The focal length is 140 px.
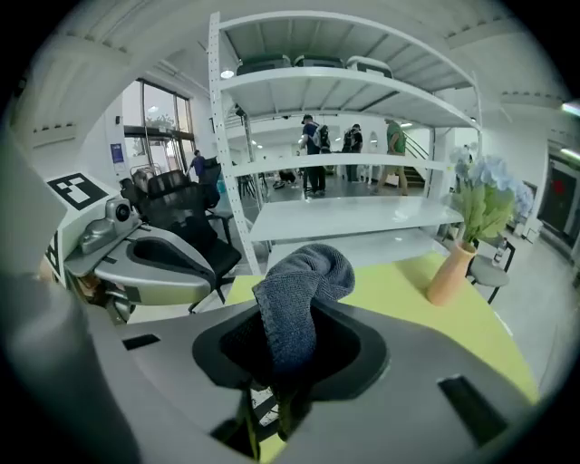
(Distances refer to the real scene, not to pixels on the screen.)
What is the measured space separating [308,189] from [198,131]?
5704mm

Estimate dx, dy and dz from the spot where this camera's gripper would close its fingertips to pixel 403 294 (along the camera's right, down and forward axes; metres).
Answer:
(0.247, 0.082, 0.122)

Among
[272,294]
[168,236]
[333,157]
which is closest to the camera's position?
[272,294]

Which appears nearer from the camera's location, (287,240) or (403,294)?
(403,294)

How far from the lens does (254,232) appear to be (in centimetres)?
77.7

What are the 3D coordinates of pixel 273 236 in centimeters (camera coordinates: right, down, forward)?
(-10.3, 2.8, 76.7)

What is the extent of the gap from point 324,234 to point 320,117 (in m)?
5.897

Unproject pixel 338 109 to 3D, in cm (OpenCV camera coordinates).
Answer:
(38.6, -100.2, 86.9)

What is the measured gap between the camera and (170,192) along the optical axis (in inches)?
35.42

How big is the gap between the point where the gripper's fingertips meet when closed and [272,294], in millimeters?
33

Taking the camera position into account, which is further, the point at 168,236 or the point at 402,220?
the point at 402,220

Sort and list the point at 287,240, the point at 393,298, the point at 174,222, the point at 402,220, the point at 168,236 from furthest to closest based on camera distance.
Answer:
the point at 287,240
the point at 174,222
the point at 402,220
the point at 393,298
the point at 168,236

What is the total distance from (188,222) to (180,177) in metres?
0.405

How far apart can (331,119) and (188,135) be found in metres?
5.775

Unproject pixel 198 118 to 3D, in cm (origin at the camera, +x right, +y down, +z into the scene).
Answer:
(-406.9, -492.3, 423.4)

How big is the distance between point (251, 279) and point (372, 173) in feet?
14.466

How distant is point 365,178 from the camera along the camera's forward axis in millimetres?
3668

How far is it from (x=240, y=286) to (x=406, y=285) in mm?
389

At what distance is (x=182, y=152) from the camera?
12.440 ft

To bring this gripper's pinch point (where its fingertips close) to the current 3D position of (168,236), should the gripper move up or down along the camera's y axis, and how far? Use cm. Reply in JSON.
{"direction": "up", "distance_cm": 4.6}

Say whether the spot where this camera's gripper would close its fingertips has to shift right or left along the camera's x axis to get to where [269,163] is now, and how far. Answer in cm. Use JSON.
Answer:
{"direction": "left", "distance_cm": 9.3}

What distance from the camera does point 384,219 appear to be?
79.7 cm

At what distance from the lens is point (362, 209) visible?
956 mm

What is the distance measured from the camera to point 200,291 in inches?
3.79

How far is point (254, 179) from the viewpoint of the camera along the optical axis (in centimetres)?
113.3

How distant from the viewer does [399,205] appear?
1.009 m

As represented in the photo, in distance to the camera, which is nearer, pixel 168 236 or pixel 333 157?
pixel 168 236
